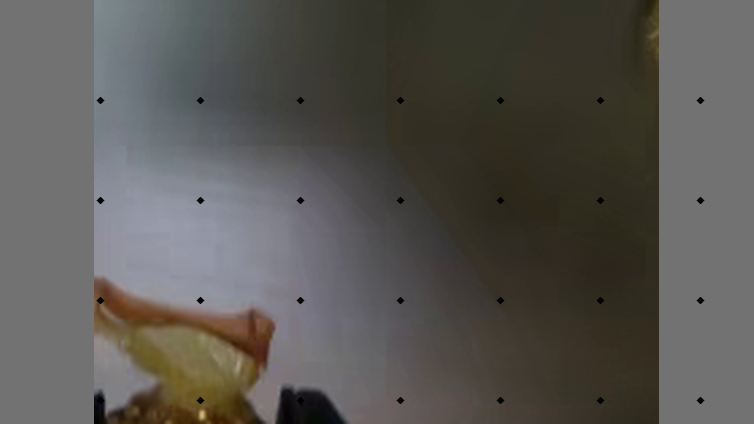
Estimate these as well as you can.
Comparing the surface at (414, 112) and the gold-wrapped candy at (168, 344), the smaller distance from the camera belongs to the gold-wrapped candy at (168, 344).
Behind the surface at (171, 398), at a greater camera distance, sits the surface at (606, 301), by 14.7 centimeters.
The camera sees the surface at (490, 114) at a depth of 21.4 centimeters.
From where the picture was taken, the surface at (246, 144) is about 21.0 centimeters away.
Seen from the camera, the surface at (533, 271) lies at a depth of 22.7 centimeters.
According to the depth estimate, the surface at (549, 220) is 22.4 centimeters from the camera.
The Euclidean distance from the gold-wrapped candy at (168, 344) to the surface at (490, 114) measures 14.1 centimeters.
